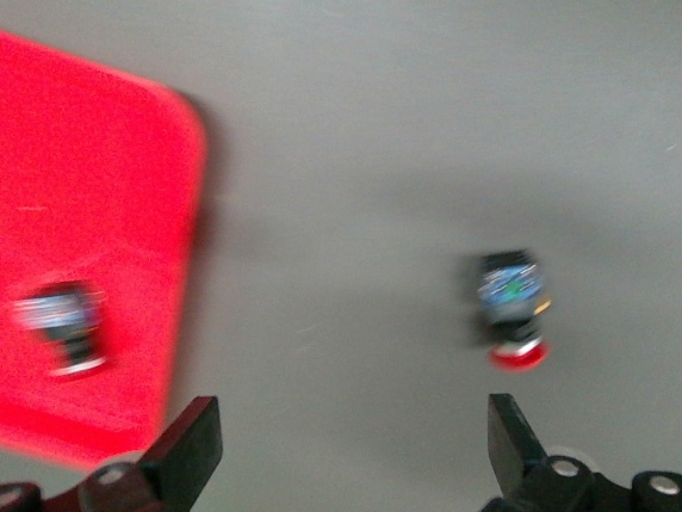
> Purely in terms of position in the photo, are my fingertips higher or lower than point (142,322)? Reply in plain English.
The fingertips are lower in the photo.
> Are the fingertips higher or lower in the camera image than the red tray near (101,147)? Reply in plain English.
The fingertips are lower in the camera image.
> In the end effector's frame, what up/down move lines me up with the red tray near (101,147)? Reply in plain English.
Move the gripper 121 mm up.
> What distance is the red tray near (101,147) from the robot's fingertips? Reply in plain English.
Approximately 281 mm.
